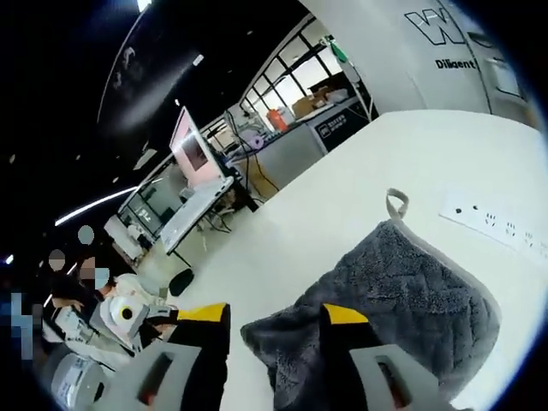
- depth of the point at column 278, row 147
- 1.694 m.
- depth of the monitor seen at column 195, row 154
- 0.483 m.
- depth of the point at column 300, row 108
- 2.276 m.
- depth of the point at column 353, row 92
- 1.706 m.
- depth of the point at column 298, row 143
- 1.752 m.
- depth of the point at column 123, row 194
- 4.368 m.
